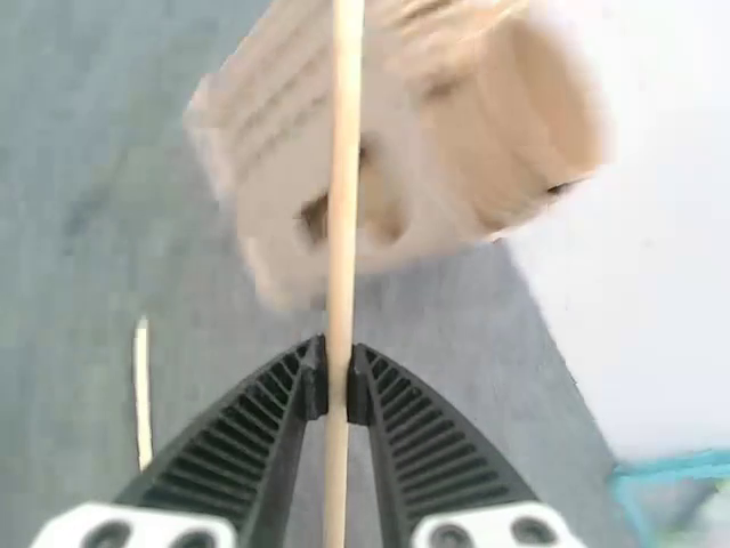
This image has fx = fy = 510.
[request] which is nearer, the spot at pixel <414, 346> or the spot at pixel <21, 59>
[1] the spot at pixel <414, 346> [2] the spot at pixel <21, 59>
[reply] 2
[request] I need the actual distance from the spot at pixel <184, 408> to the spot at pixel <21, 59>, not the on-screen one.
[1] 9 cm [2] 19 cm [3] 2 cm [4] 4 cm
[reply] 2
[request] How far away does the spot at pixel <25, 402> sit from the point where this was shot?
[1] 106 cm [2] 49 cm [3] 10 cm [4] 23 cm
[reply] 4
